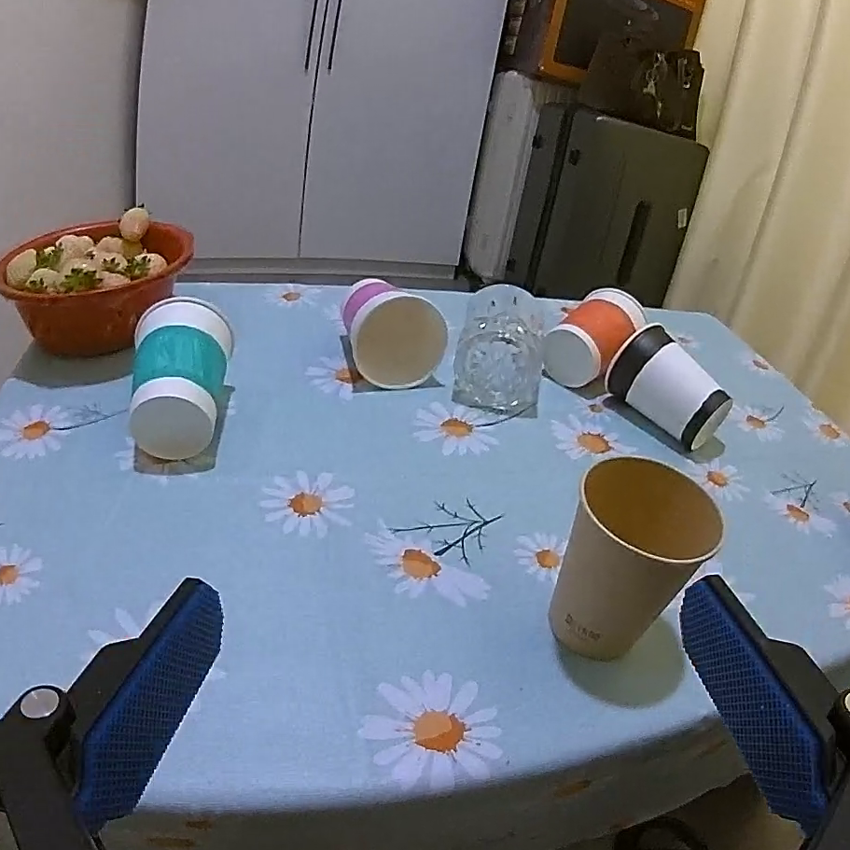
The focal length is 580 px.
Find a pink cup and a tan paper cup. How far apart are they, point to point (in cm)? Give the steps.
Pink cup: pixel (395, 333), depth ≈ 42.7 cm
Tan paper cup: pixel (630, 554), depth ≈ 22.0 cm
Gap in the image plane ≈ 16.6 cm
Depth gap = 42.7 − 22.0 = 20.7 cm
Distance = √(gap in the image plane² + depth gap²) = √(16.6² + 20.7²) = 26.5 cm
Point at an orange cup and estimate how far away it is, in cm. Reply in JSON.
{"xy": [589, 336], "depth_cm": 47.1}
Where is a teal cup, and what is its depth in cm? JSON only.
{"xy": [177, 378], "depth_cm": 31.5}
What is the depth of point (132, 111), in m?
1.28
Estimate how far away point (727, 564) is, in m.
0.34
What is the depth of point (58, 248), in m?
0.37
